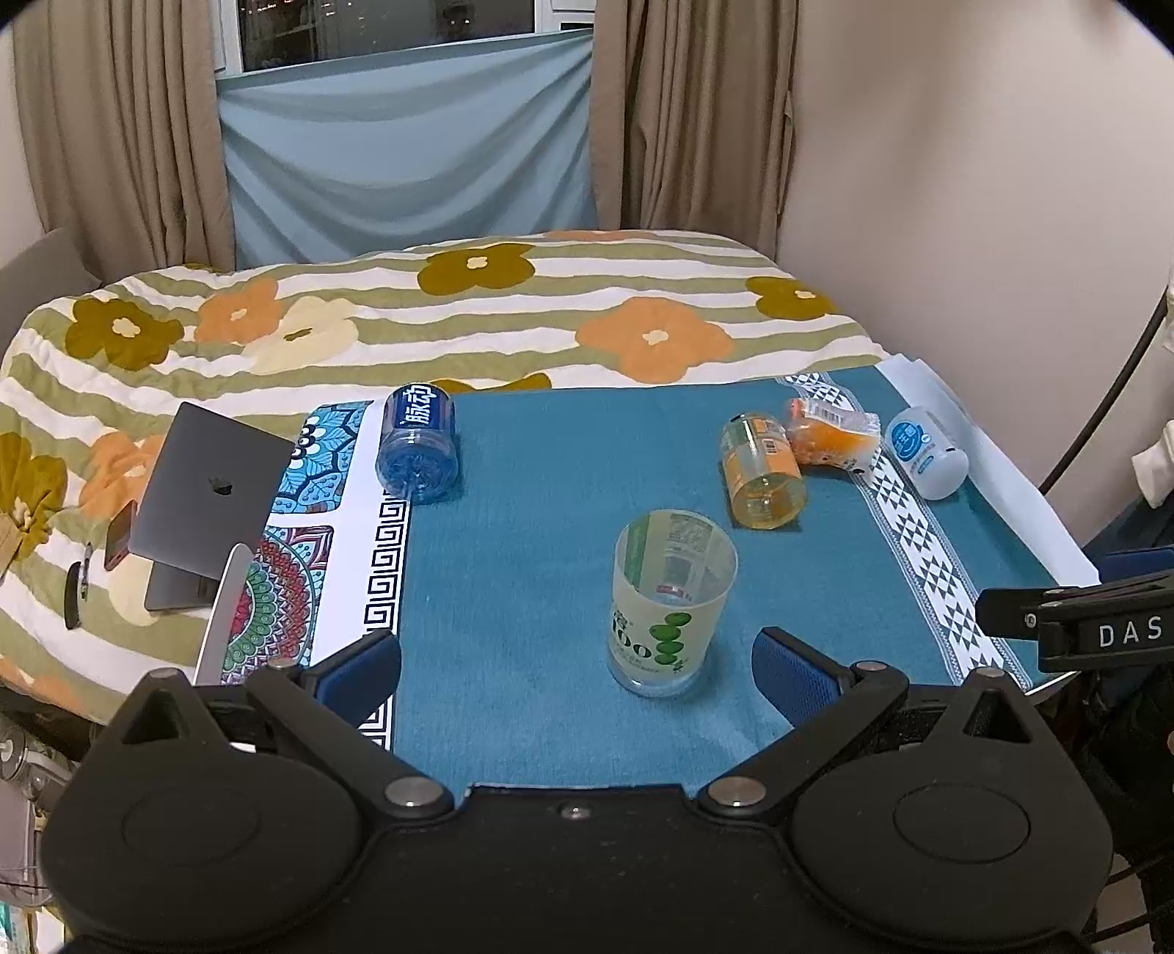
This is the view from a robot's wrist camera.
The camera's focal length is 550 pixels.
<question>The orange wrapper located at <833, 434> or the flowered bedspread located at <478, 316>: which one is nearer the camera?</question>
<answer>It's the orange wrapper.</answer>
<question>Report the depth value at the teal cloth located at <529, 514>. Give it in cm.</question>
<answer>The depth is 43.0 centimetres.</answer>
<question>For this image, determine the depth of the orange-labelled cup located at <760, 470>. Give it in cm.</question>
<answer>38.0 centimetres.</answer>
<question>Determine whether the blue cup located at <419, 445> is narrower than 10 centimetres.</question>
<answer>yes</answer>
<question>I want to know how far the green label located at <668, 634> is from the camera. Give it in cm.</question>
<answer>26.9 centimetres.</answer>
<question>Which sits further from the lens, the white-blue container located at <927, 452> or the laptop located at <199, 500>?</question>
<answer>That would be the laptop.</answer>
